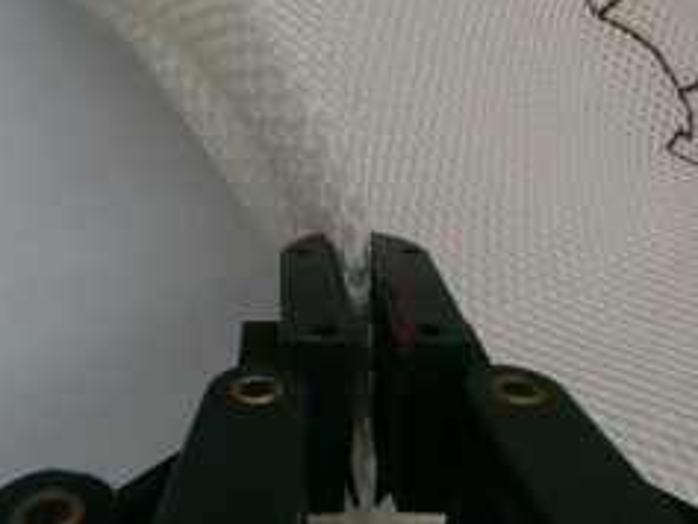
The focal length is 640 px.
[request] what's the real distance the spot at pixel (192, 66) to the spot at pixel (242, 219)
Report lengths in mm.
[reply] 50 millimeters
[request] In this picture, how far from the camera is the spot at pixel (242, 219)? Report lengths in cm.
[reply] 18.0 centimeters
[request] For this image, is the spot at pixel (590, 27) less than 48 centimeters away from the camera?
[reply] yes
